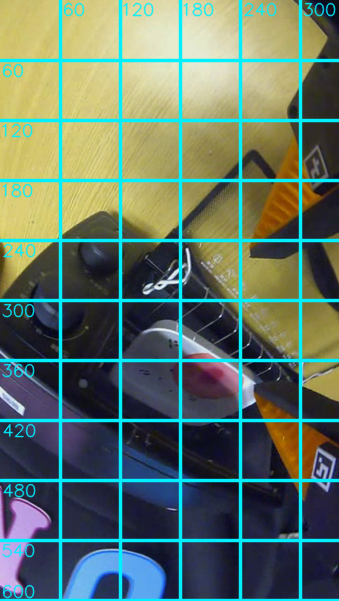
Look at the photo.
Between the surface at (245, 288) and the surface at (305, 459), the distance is 0.20 meters.
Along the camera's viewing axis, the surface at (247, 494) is 0.16 meters out.
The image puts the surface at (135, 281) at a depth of 0.20 meters.
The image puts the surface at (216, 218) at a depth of 0.23 meters.
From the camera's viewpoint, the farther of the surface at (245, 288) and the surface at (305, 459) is the surface at (245, 288).
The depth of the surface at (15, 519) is 0.35 meters.
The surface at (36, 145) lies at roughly 0.22 meters from the camera.
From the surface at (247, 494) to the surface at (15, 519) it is 0.63 meters.
